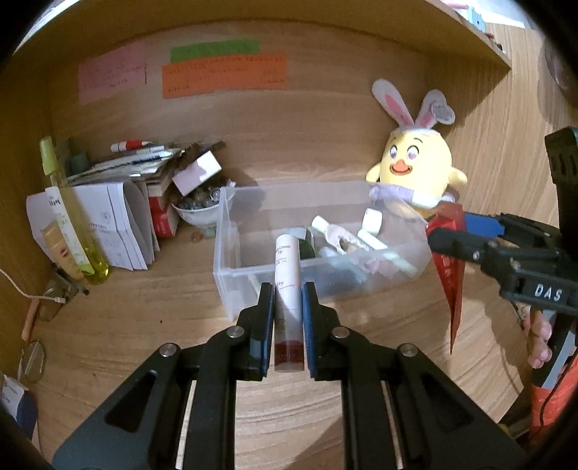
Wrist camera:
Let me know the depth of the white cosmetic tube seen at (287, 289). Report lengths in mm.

118

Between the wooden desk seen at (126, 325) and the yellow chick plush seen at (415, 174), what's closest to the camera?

wooden desk

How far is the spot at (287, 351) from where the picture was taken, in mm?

97

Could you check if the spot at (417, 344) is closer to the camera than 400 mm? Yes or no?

yes

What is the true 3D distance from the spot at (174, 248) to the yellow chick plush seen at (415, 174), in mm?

408

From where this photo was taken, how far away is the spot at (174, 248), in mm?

308

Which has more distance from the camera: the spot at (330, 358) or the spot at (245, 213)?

spot at (245, 213)

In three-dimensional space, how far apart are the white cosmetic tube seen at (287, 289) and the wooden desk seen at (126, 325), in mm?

219

